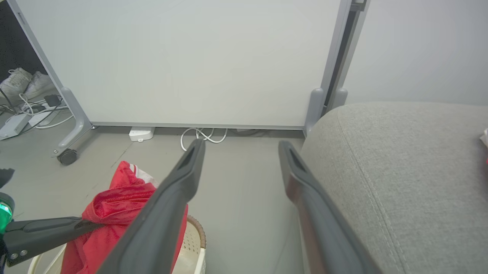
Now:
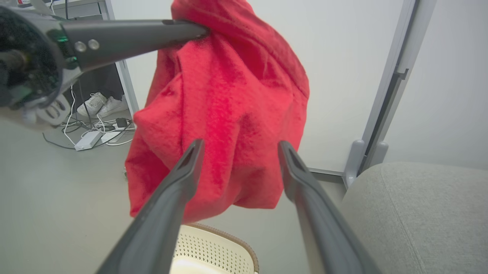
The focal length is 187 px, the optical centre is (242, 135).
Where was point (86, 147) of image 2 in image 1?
[11, 134]
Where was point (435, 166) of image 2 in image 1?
[398, 102]
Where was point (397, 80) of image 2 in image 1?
[355, 13]
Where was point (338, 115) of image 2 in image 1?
[294, 60]
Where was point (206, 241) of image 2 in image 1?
hidden
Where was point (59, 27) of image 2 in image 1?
moved
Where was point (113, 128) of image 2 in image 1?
[43, 109]
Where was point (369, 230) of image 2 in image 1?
[324, 183]
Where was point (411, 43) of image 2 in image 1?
out of view
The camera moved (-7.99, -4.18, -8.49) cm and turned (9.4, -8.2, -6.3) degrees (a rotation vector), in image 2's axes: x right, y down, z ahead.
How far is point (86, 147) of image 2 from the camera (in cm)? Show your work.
Same point in image 1: (11, 134)
Lens distortion: too large to triangulate
Depth by eye ≈ 108.7 cm
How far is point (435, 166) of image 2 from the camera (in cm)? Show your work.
Same point in image 1: (398, 102)
Lens distortion: too large to triangulate
Depth by eye ≈ 38.1 cm
